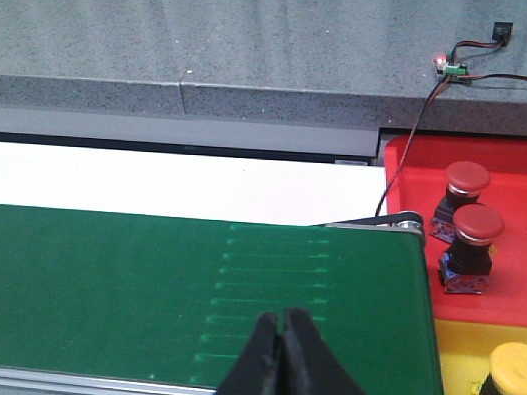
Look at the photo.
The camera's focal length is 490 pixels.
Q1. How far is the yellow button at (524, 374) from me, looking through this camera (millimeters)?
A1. ~293 mm.

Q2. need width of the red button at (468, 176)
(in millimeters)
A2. ~35 mm.

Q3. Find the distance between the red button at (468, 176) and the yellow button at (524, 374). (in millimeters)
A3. ~193 mm.

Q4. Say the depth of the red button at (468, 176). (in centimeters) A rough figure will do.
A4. ~44 cm.

